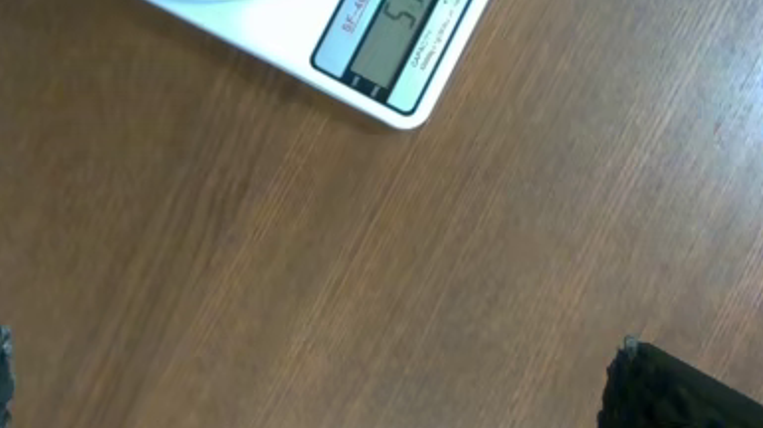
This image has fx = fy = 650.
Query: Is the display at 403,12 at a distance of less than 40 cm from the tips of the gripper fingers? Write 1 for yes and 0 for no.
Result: 1
